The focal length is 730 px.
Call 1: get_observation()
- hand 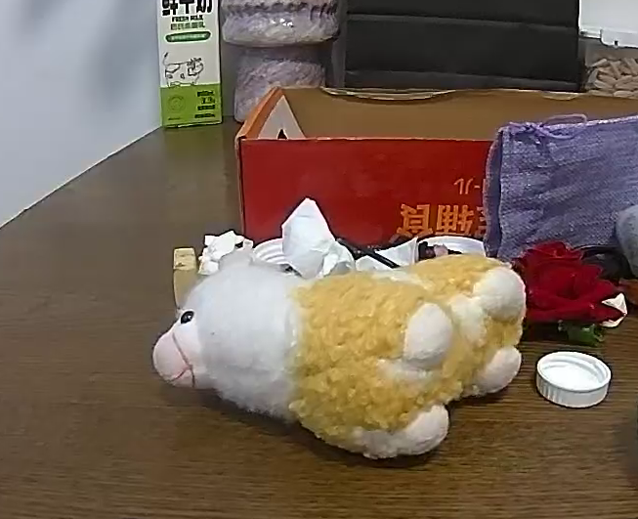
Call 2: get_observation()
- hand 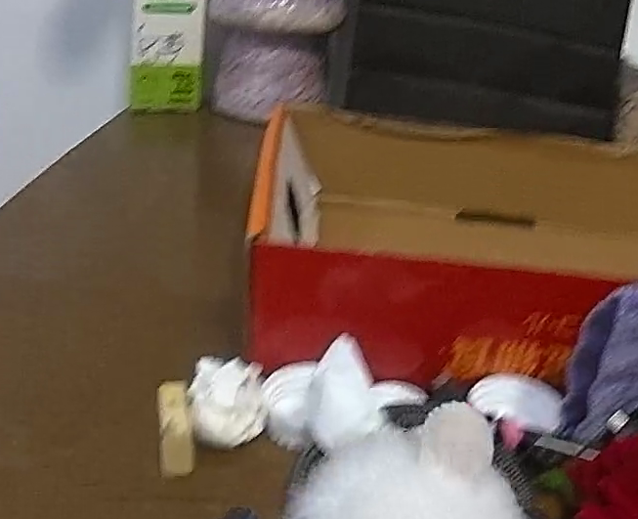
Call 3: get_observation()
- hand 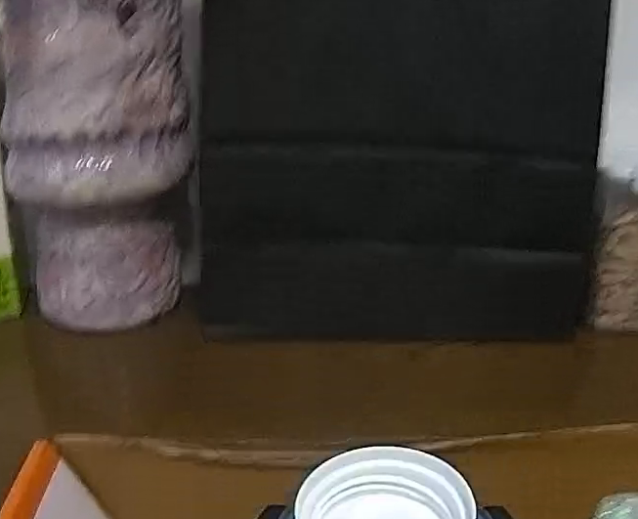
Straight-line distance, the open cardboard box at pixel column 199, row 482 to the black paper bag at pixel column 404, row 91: 279 millimetres.
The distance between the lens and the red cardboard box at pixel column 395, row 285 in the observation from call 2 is 294 millimetres.
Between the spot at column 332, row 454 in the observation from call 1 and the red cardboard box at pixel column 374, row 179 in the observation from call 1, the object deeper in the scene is the red cardboard box at pixel column 374, row 179 in the observation from call 1.
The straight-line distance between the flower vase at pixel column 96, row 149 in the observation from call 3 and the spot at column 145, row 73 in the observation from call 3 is 56 millimetres.
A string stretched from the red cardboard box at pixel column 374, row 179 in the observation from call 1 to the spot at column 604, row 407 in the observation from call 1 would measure 182 millimetres.
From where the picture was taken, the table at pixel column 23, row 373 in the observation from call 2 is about 316 millimetres away.
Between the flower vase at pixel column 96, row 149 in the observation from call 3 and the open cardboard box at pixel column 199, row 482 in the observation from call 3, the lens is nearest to the open cardboard box.
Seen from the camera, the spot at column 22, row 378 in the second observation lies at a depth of 314 millimetres.
